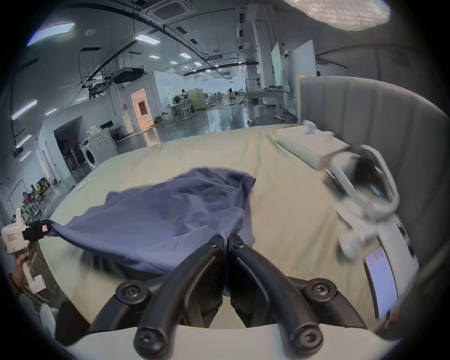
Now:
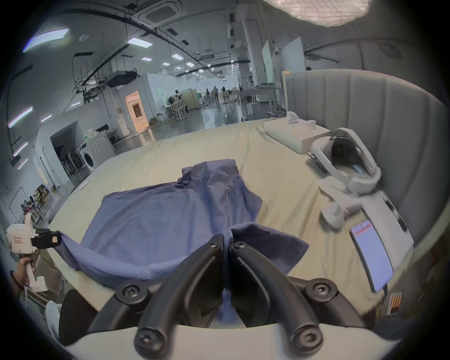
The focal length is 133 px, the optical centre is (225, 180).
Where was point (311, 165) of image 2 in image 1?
[328, 185]
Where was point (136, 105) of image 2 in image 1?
[142, 102]
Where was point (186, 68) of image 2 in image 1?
[194, 67]
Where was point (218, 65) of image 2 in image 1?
[226, 66]
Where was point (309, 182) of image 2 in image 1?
[326, 206]
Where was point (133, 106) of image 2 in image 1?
[138, 103]
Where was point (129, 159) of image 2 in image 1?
[129, 161]
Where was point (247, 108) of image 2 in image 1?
[254, 110]
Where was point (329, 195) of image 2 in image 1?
[347, 221]
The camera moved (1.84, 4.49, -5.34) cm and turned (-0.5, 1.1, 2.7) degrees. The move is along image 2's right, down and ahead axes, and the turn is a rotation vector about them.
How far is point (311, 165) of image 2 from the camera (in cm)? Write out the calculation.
In image 1: (328, 185)
Lens distortion: too large to triangulate
Estimated depth ~ 38.9 cm
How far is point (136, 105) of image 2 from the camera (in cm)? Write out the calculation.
In image 1: (142, 102)
Lens distortion: too large to triangulate
Estimated depth ~ 540.6 cm
